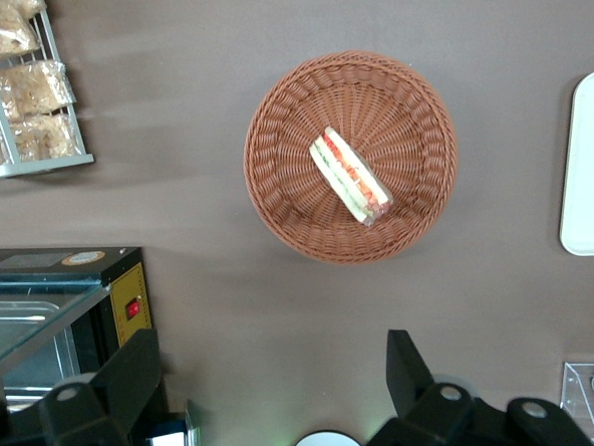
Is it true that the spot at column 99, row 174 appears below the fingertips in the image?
no
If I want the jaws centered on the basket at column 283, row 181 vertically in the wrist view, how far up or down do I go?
up: 0.025 m
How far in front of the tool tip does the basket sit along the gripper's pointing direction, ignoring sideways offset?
0.440 m
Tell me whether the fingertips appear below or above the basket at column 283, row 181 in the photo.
below
